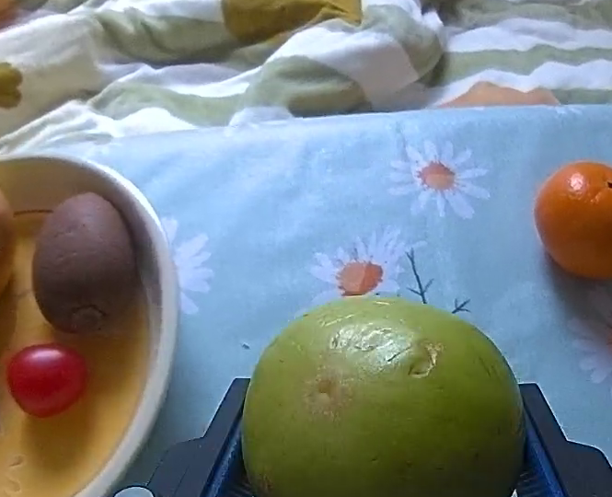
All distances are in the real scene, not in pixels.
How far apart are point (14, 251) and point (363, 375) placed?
215 millimetres

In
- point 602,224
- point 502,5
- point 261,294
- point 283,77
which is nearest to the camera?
point 602,224

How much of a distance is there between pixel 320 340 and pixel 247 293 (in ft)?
0.560

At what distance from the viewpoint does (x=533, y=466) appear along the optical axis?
3.52 inches

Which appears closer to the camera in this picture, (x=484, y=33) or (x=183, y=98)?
(x=183, y=98)

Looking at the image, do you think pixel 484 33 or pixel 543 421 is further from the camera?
pixel 484 33

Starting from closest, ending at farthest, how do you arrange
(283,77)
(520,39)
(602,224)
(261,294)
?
(602,224), (261,294), (283,77), (520,39)

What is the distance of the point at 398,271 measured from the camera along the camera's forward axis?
0.260m

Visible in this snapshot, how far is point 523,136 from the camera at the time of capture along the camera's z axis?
0.307m

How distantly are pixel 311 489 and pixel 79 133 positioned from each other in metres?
0.561

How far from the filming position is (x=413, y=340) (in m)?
0.088

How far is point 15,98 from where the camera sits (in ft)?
1.998

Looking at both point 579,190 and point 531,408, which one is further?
point 579,190

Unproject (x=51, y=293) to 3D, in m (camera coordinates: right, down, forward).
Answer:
(-0.107, 0.018, 0.220)

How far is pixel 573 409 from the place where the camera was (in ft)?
0.707

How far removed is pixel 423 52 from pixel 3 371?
1.712 ft

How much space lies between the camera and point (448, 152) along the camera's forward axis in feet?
0.987

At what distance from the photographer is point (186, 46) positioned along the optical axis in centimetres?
65.0

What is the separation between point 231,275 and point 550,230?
148 millimetres

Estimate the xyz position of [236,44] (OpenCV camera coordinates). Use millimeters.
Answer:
(-88, -243, 650)

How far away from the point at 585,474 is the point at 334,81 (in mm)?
473

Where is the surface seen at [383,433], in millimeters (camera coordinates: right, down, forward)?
(11, 27, 80)

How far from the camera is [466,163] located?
11.64 inches
